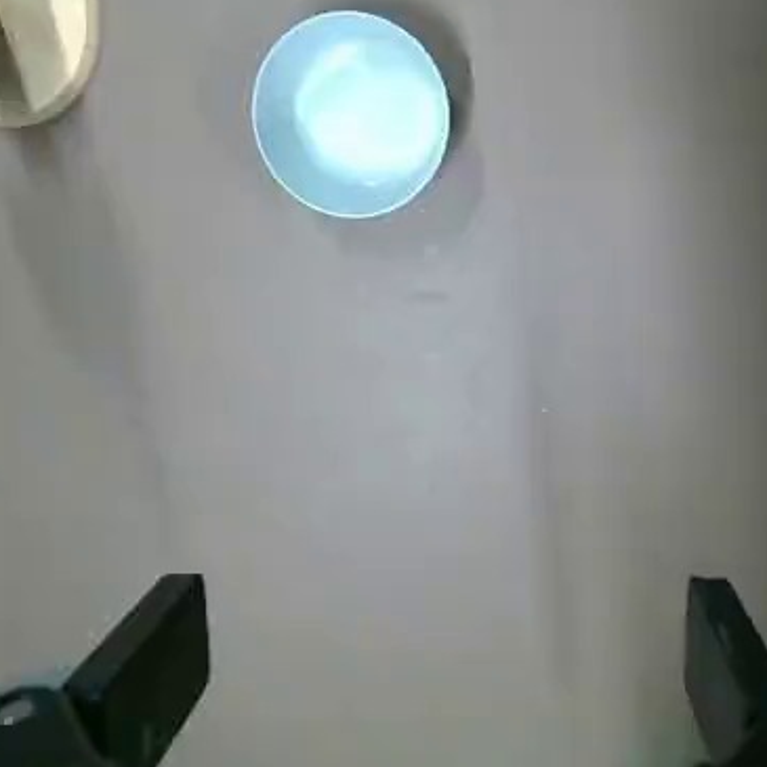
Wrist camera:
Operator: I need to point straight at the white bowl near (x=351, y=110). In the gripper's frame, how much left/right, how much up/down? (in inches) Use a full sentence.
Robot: To line the gripper up with the white bowl near (x=351, y=110) in its own frame, it should move 3.5 inches to the left and 5.5 inches up.
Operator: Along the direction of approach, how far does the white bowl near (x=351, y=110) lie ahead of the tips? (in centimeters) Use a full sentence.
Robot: The remaining forward travel before the fingers are even with the white bowl near (x=351, y=110) is 38.2 centimeters.
